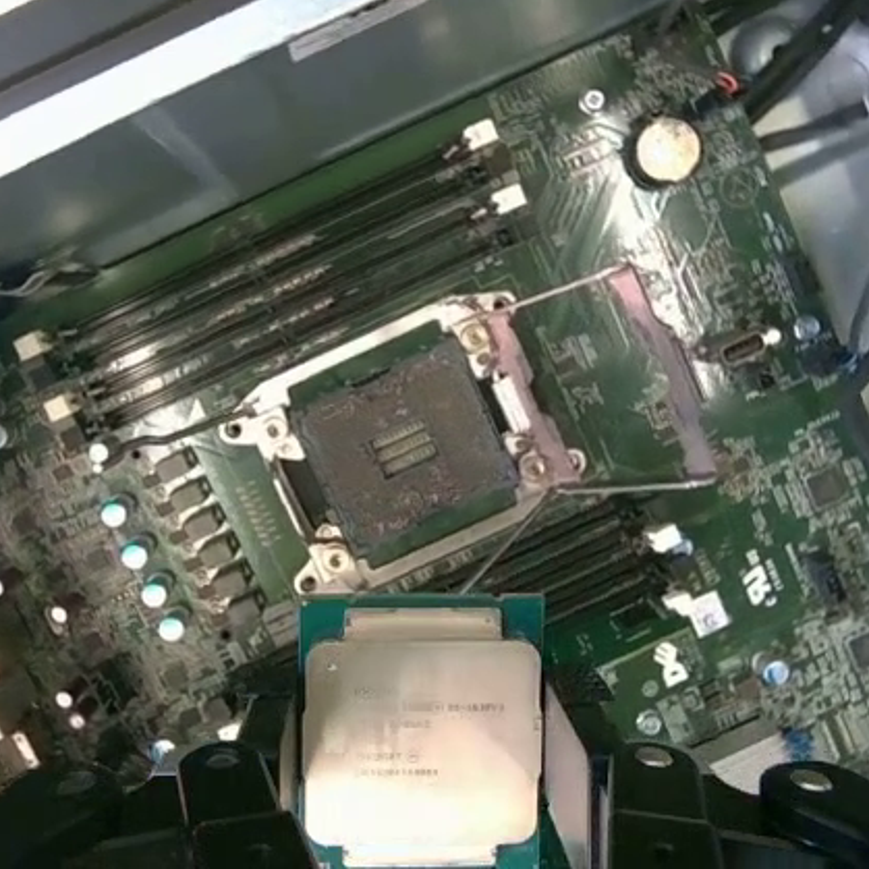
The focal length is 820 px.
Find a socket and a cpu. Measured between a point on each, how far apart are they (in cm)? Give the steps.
Socket: at (397, 444), depth ≈ 26.4 cm
Cpu: at (422, 743), depth ≈ 14.3 cm
Offset across the image ≈ 4.3 cm
Depth offset = 26.4 - 14.3 = 12.1 cm
Total distance = √(offset across the image² + depth offset²) = √(4.3² + 12.1²) = 12.8 cm
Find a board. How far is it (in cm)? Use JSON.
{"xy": [832, 498], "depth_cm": 27.1}
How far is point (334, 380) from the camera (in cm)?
26.3
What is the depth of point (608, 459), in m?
0.269
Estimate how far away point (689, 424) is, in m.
0.269
